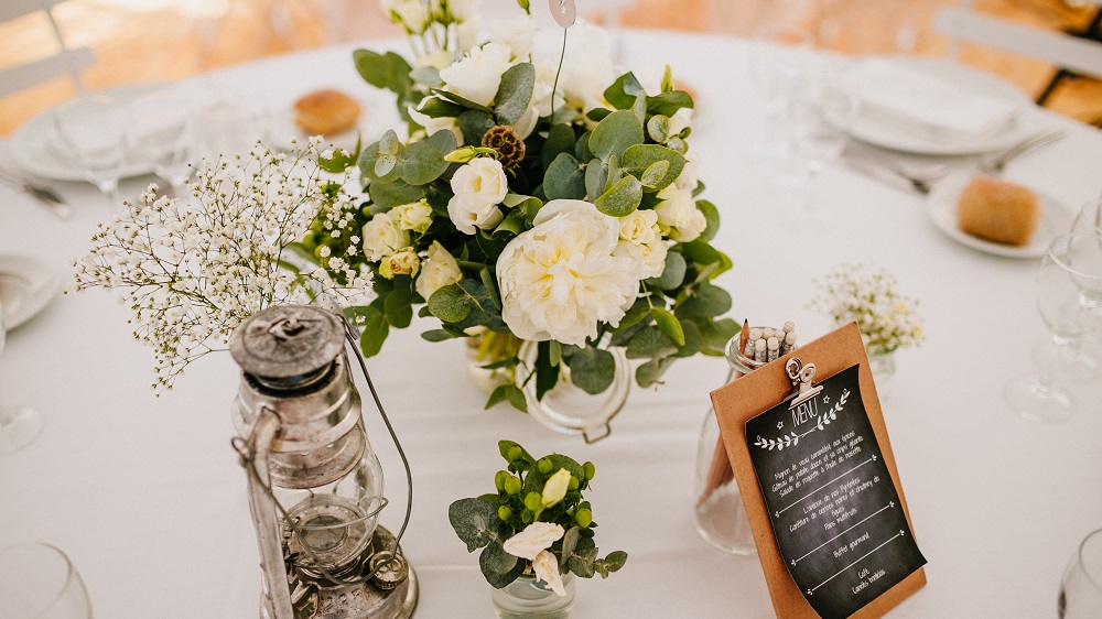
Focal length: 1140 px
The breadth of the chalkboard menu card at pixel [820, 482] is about 0.4 feet.
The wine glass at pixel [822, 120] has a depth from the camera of 4.5 feet.
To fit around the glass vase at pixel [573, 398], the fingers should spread 0.3 feet.
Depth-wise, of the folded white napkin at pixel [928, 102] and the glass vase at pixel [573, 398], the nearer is the glass vase.
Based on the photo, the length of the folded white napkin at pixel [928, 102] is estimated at 0.7 feet.
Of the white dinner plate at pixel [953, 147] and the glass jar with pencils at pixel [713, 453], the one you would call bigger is the white dinner plate.
